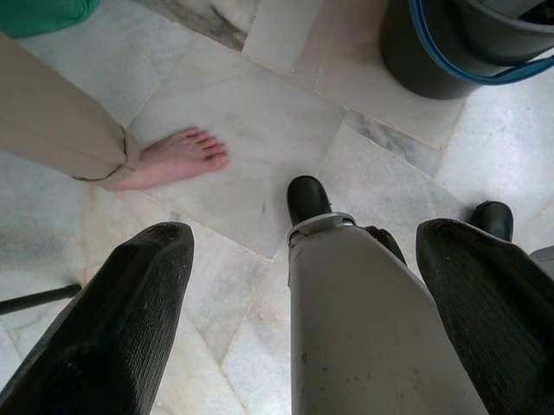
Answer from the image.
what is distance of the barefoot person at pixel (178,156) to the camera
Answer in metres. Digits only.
0.628

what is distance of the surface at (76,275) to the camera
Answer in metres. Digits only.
0.670

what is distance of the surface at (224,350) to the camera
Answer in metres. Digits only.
0.644

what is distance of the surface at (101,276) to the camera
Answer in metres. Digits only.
0.068

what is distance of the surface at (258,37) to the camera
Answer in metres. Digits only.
0.663

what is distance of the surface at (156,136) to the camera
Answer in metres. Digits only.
0.668

